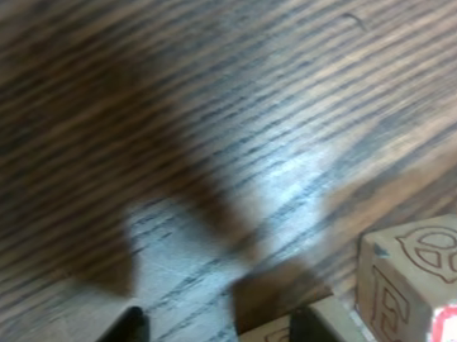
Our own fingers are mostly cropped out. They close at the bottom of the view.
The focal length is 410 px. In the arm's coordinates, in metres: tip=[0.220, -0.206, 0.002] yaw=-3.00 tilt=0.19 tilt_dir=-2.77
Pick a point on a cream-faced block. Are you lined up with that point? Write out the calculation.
Cream-faced block: at (265, 341)
Where the gripper would land: (201, 290)
Error right in the picture ≈ 0.016 m
Error up in the picture ≈ -0.014 m
Picture right, in the arm's axes = (cos(yaw), sin(yaw)) = (cos(-3.00), sin(-3.00)) = (-0.990, -0.141)
Picture up, in the arm's axes = (-sin(yaw), cos(yaw)) = (0.141, -0.990)
Move = error right × picture right + error up × picture up = 0.016 × (-0.990, -0.141) + (-0.014) × (0.141, -0.990) = (-0.018, 0.012) m
Goal = tip + move = (0.220, -0.206) + (-0.018, 0.012) = (0.202, -0.194) m
Distance to move = √((-0.018)² + 0.012²) = 0.022 m
Lined up (within 0.02 m)? 0.022 ≥ 0.02, so no
